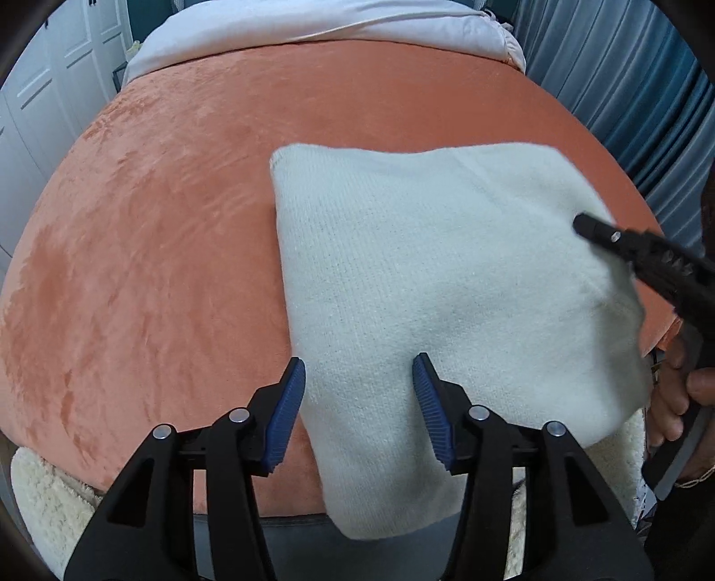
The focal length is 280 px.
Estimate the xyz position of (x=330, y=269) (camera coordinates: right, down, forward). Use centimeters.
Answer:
(-1.5, -1.3, 16.2)

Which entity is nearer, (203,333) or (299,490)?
(299,490)

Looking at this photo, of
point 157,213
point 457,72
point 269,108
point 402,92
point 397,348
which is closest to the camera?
point 397,348

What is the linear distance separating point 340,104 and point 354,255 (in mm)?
374

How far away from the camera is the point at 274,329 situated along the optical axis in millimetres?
208

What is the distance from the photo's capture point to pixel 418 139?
364 mm

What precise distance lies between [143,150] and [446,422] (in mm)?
507

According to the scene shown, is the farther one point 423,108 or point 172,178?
point 423,108

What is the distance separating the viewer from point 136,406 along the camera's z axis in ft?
0.53

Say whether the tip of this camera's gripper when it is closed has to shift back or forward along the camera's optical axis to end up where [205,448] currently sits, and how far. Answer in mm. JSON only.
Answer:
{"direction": "back", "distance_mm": 66}

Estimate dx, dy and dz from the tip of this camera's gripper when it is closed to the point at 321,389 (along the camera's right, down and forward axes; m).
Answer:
(-0.017, 0.015, 0.005)

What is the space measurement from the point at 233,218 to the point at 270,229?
0.144ft

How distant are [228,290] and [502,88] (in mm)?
955

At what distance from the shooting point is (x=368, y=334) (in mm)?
140

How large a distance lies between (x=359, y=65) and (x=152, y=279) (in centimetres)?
66.0

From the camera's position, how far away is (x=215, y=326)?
205mm

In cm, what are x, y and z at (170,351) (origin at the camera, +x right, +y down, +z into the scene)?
(-15.6, 5.0, 19.1)

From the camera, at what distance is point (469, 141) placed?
1.274 ft

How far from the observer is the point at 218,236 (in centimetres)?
24.2

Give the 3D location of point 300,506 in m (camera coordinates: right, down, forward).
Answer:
(-0.041, 0.158, 0.154)

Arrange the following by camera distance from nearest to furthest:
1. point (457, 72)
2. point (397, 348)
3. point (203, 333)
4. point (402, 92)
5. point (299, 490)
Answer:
point (397, 348) → point (299, 490) → point (203, 333) → point (402, 92) → point (457, 72)

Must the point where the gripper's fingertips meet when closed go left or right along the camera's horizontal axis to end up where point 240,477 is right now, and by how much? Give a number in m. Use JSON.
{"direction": "left", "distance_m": 0.028}

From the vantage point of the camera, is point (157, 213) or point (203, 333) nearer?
point (203, 333)

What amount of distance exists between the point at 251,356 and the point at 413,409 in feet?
0.43

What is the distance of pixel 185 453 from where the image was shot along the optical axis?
0.06m

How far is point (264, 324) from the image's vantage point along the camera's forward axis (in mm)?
209

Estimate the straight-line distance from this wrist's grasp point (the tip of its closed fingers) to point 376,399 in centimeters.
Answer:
2.1
